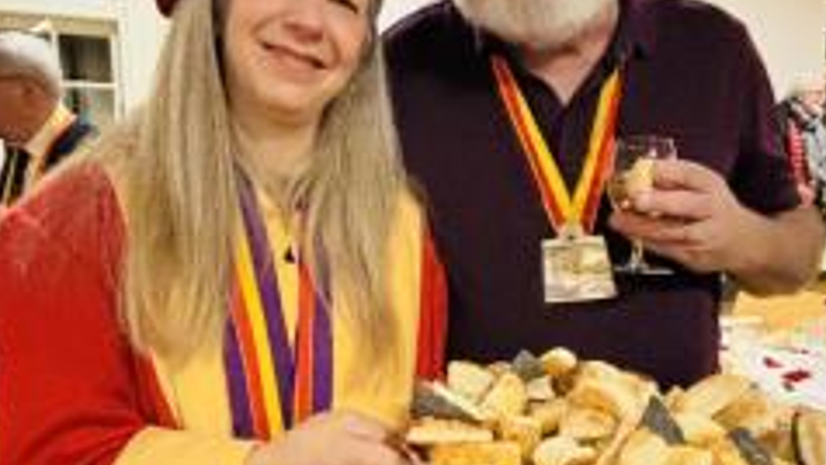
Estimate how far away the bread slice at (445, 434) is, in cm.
81.0
